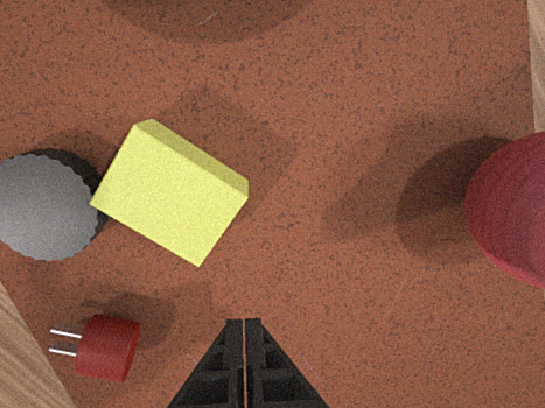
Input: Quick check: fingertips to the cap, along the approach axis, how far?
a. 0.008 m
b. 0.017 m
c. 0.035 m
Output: c
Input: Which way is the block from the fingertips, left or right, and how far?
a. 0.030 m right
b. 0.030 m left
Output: b
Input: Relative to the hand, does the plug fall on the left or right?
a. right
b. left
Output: b
